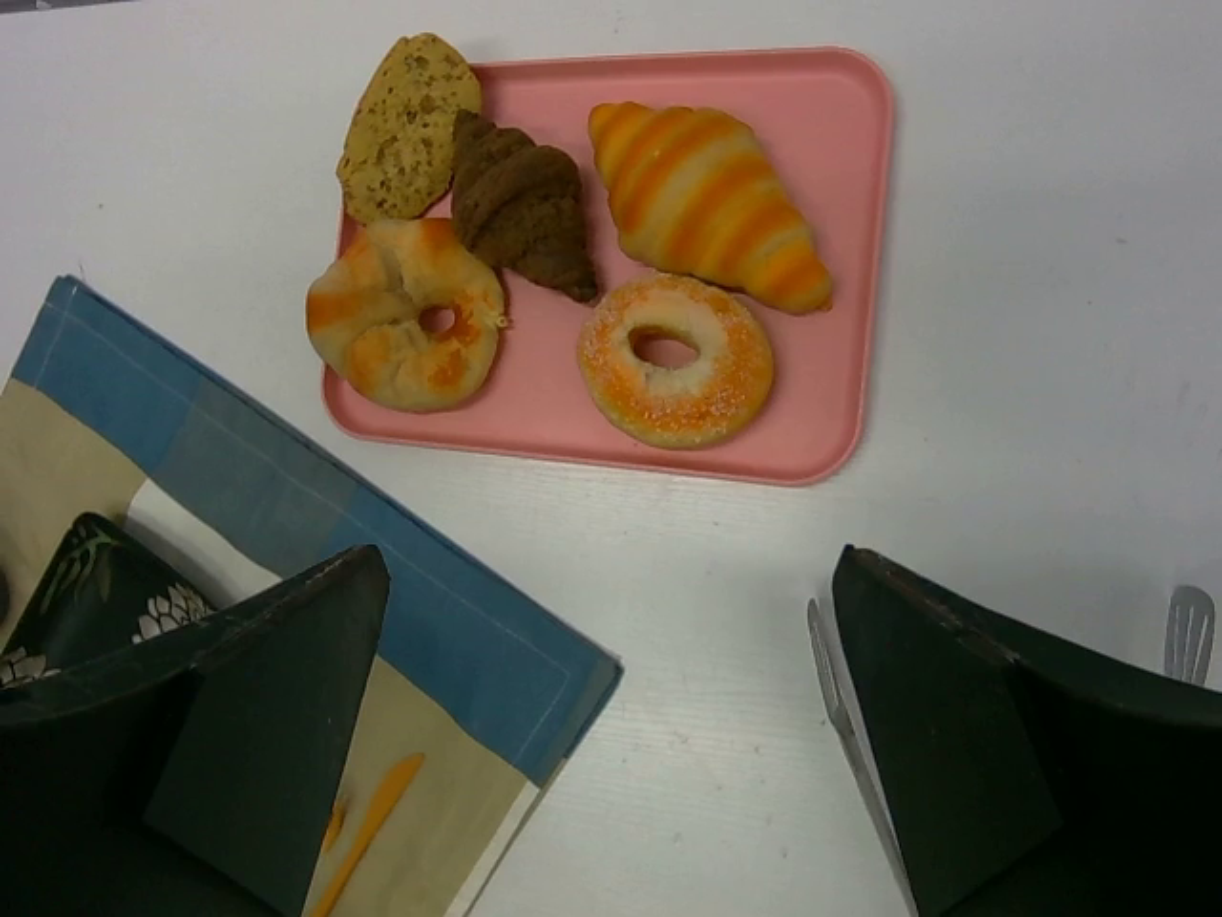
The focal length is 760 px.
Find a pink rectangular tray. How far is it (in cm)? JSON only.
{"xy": [816, 104], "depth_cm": 38.1}
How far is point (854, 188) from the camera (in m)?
0.375
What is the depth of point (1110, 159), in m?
0.347
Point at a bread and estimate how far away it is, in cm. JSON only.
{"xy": [396, 163], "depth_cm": 42.1}
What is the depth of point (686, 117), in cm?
36.3
